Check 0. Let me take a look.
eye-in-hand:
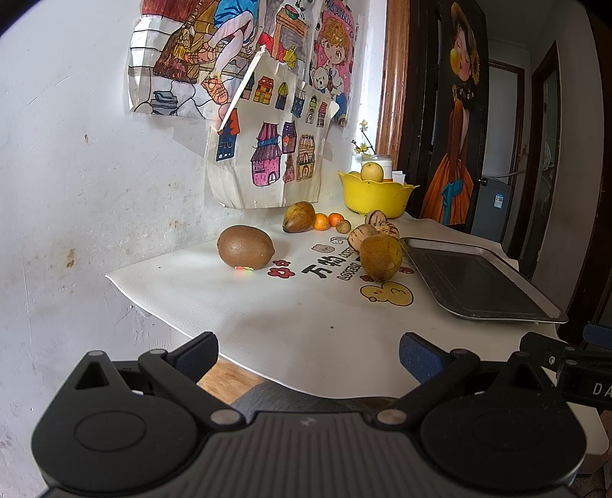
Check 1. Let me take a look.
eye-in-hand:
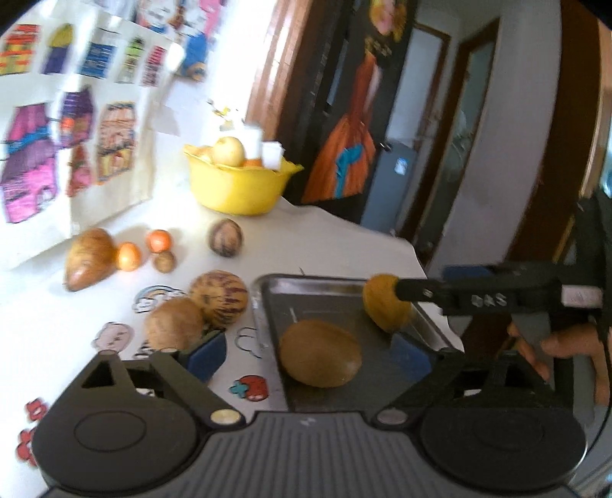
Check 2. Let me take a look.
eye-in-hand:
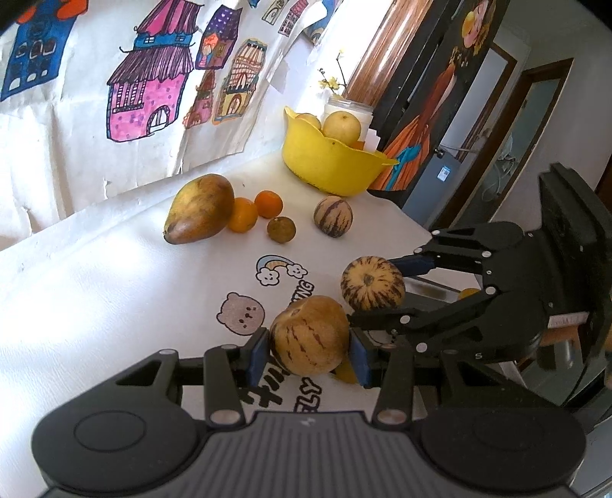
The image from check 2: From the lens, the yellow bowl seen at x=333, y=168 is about 412 mm away.
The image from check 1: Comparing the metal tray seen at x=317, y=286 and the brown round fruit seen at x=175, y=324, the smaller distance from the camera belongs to the brown round fruit.
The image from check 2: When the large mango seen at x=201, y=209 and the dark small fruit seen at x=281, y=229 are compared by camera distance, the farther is the dark small fruit.
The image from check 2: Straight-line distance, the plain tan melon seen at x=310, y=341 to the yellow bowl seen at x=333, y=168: 335 mm.
